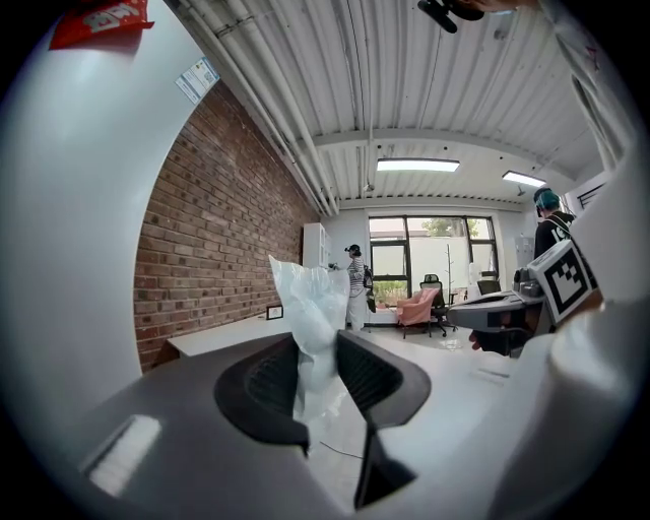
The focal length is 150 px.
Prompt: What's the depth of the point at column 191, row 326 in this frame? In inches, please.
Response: 26.3

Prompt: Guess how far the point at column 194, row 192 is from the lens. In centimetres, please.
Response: 69.4

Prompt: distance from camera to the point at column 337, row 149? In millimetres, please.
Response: 1993

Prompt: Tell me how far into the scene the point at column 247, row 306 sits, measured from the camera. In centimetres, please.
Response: 115.7

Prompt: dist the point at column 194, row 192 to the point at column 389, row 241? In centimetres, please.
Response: 374.2

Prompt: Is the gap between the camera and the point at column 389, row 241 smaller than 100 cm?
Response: No

